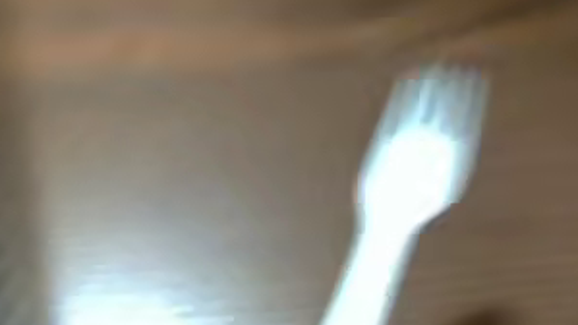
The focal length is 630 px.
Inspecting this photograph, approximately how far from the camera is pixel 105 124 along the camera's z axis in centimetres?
22.3

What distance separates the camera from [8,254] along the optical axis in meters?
0.226

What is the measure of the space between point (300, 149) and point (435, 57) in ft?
0.188

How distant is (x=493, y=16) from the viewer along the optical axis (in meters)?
0.226

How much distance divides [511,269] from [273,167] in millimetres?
95

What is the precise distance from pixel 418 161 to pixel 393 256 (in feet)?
0.118

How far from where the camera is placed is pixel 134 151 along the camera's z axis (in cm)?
22.4

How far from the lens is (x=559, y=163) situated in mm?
234

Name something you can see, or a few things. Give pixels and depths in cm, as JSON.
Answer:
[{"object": "fork", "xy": [408, 209], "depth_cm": 23.2}]

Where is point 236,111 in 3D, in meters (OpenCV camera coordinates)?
(-0.019, -0.018, 0.225)

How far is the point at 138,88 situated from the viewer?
222mm

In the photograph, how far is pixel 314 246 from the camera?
23.2 centimetres

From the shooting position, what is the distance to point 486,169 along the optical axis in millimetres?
232

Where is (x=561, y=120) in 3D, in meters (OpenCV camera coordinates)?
(0.095, -0.015, 0.232)

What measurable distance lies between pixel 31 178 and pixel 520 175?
0.582ft

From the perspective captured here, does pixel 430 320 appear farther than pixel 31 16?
Yes
